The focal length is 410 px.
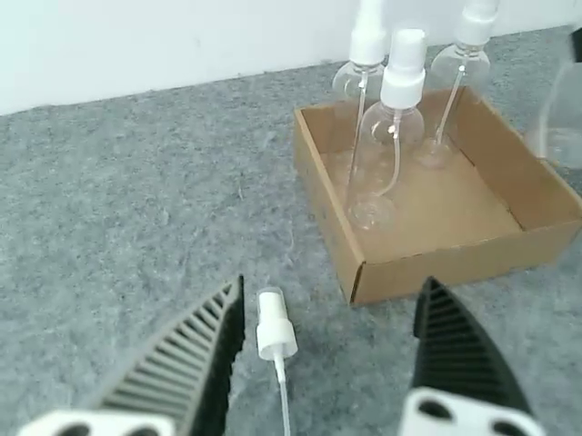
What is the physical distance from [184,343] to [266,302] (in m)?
0.195

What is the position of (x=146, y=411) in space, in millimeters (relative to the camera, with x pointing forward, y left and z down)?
(78, 27, 36)

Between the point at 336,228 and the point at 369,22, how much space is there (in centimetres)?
14.4

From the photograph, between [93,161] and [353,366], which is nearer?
[353,366]

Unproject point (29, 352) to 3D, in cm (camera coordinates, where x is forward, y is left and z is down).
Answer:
(28.8, 18.3, 9.1)

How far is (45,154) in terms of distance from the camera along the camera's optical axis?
408mm

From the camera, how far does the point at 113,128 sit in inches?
16.90

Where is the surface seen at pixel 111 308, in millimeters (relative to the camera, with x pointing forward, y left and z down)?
(308, 134, 64)

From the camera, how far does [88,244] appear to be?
1.123 feet

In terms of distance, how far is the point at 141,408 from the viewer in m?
0.078

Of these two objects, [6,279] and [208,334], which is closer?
[208,334]

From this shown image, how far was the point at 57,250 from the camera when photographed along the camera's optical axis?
0.341 m

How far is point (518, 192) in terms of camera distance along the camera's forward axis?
34.3 cm

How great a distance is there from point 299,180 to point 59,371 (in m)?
0.239

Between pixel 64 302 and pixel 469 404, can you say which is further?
pixel 64 302

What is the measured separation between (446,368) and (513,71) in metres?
0.502

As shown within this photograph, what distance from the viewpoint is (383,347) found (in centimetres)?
28.4

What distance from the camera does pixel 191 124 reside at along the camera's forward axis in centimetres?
43.0

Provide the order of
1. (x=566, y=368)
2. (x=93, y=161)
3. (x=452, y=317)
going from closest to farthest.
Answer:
1. (x=452, y=317)
2. (x=566, y=368)
3. (x=93, y=161)

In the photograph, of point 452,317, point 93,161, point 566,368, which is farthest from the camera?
point 93,161

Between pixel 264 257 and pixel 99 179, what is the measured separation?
0.181m

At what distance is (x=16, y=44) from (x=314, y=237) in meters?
0.369

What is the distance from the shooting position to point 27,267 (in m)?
0.332
